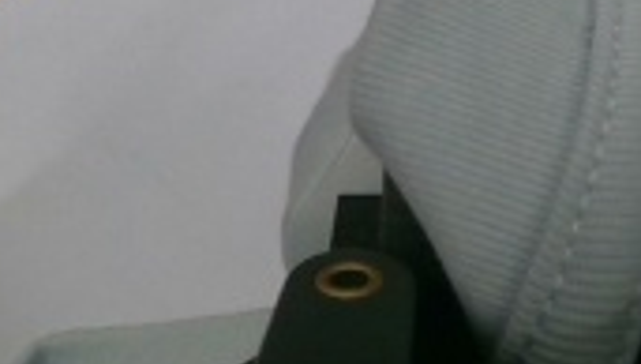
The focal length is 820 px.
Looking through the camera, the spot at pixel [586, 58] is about 7.5 cm away.
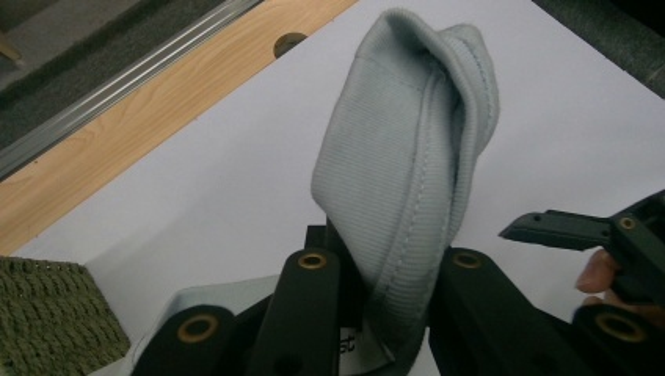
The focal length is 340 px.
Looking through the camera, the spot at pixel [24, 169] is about 39.1 cm away.
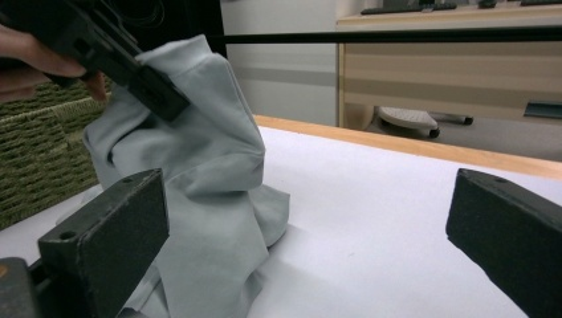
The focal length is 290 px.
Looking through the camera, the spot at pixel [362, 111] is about 181.4 cm away.
